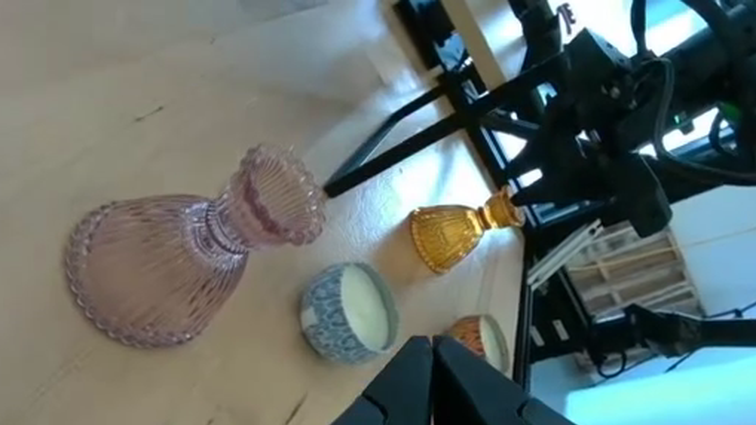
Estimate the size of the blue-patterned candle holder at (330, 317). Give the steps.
Actual size ≈ 5.7 cm
Edge pixels: (327, 269), (368, 358)
Size in the image = √((368 − 327)² + (358 − 269)²) = 98 px
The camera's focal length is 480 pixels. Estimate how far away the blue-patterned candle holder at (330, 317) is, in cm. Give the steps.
Depth = focal length × actual size ÷ size in the image = 480 × 5.7 ÷ 98 = 27.9 cm
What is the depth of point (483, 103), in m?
0.287
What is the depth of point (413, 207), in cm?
47.0
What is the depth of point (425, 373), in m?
0.083
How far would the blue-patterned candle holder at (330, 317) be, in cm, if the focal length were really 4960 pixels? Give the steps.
Depth = focal length × actual size ÷ size in the image = 4960 × 5.7 ÷ 98 = 288.5 cm
